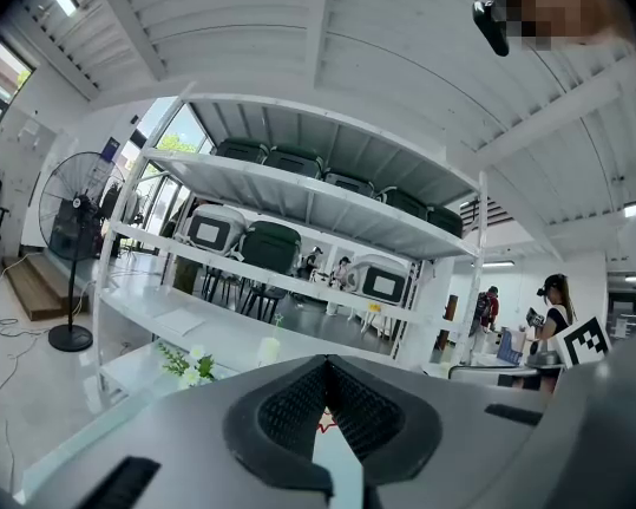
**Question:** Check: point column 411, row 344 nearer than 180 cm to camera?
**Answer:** yes

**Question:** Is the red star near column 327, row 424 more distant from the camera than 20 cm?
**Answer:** yes

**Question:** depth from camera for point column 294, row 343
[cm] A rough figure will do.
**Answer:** 100 cm

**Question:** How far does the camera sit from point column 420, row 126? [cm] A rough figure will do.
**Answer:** 144 cm

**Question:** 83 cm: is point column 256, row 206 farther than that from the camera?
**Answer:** yes

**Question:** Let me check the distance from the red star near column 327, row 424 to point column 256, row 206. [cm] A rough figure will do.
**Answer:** 129 cm

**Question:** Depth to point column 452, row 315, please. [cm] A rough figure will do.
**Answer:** 335 cm

